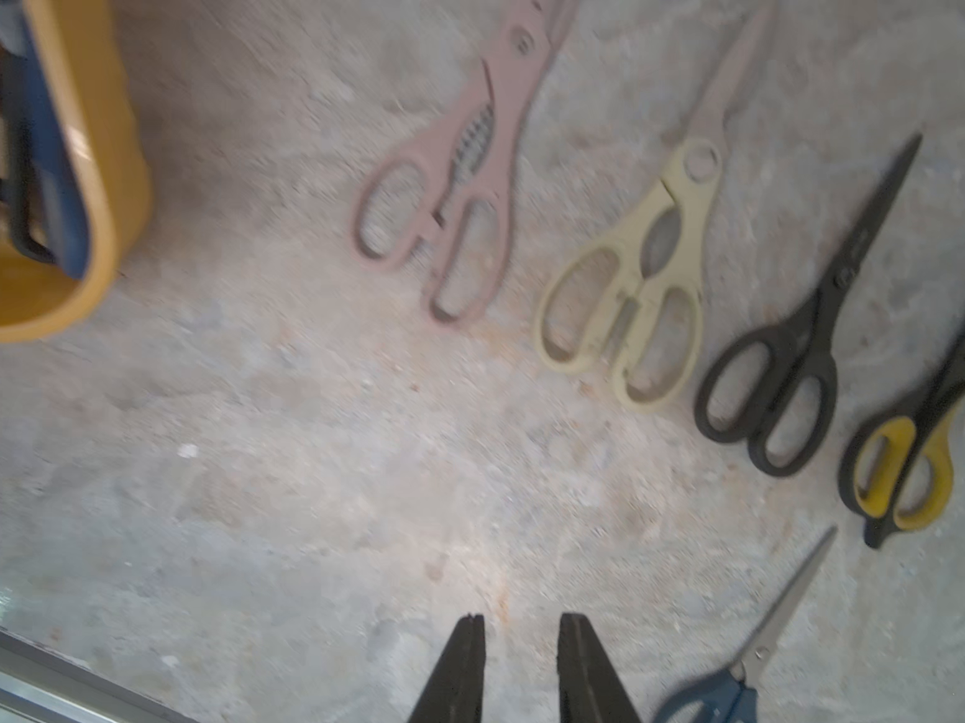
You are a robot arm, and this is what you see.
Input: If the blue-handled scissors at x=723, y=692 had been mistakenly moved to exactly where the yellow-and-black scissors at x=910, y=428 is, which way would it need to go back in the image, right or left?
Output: left
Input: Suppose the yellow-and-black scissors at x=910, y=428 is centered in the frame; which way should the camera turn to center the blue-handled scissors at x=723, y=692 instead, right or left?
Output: left
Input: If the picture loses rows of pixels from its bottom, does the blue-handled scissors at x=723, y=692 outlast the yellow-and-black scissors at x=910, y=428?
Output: no
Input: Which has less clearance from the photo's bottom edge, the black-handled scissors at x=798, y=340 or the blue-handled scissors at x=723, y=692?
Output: the blue-handled scissors
